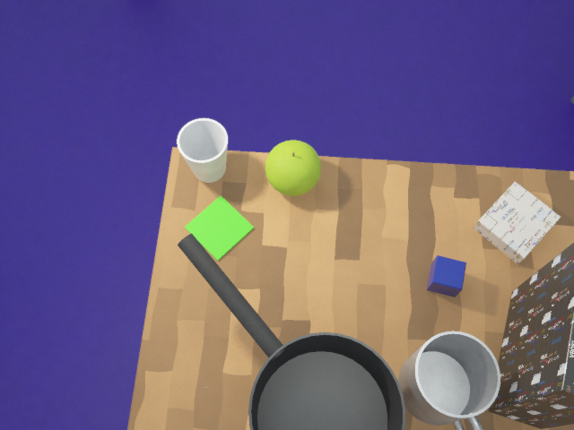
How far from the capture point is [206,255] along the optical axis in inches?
27.91

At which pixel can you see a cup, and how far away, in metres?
[204,147], 0.873 metres

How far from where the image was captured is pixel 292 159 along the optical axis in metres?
0.810

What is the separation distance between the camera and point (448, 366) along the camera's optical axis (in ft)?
2.533

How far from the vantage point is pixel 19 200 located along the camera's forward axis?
5.929ft

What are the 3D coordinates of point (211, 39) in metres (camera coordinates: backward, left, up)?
(-2.031, 0.250, 0.580)

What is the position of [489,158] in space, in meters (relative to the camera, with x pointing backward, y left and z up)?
(-1.861, -0.613, 0.173)

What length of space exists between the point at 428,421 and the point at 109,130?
57.51 inches

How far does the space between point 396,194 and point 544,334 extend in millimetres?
297

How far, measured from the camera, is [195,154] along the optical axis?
2.864 ft

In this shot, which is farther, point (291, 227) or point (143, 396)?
point (291, 227)

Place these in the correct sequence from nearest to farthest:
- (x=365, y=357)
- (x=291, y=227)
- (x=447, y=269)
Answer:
(x=365, y=357)
(x=447, y=269)
(x=291, y=227)

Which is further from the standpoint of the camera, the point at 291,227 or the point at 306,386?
the point at 291,227

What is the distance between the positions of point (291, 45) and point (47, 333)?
3.804 feet

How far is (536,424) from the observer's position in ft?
2.389

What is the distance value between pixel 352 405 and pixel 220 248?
0.267 meters

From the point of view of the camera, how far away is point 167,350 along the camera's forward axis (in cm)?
78.4

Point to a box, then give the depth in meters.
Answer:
(517, 222), 0.822 meters

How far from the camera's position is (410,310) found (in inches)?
31.65
